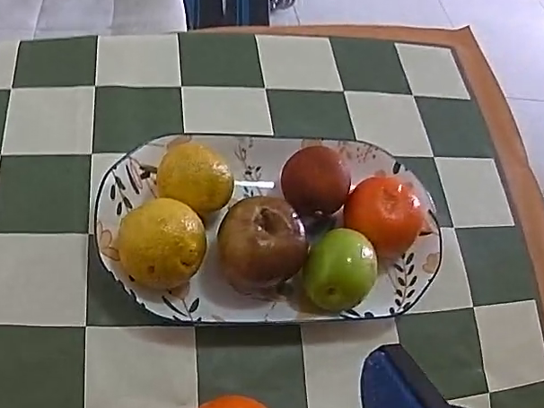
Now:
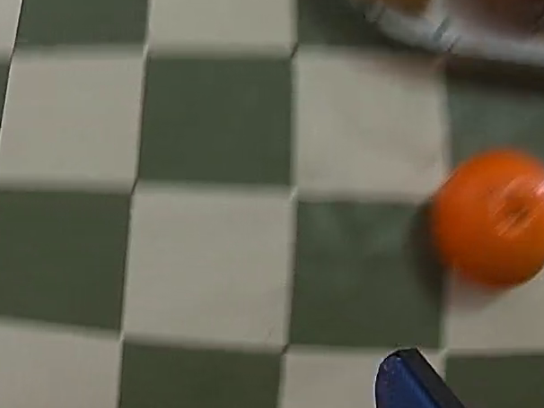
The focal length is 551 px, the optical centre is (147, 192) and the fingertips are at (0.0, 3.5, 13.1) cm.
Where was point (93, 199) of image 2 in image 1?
out of view
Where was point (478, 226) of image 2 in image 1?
out of view
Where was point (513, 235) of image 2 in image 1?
out of view
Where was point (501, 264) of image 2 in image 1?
out of view
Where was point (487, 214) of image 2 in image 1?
out of view
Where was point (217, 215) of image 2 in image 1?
out of view
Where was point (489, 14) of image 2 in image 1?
[234, 290]
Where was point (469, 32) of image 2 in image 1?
[214, 308]
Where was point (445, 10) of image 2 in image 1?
[198, 290]
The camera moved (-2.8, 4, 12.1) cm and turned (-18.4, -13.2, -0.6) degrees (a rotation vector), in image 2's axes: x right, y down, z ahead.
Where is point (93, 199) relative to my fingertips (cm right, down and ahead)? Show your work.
Same point in image 1: out of view, so can't triangulate
Depth by eye ≈ 27.4 cm
Right of the camera = (x - centre x) · depth / focal length = (93 - 147) · 27.4 / 551 = -2.7 cm
Down from the camera = (y - centre y) · depth / focal length = (199 - 192) · 27.4 / 551 = 0.3 cm
From the fingertips = (right, down, depth) - fingertips = (-2.7, 0.3, 27.4) - (0.0, 3.5, 13.1) = (-2.7, -3.2, 14.3) cm
Would the fingertips close on that exact spot? no
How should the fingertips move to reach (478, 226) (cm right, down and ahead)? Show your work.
Same point in image 1: out of view, so can't triangulate
Depth by eye ≈ 19.4 cm
Right of the camera ≈ 13.3 cm
Down from the camera ≈ 1.4 cm
From the fingertips = (right, down, depth) - fingertips = (13.3, 1.4, 19.4) - (0.0, 3.5, 13.1) = (13.3, -2.1, 6.3) cm
Would the fingertips close on that exact spot? no
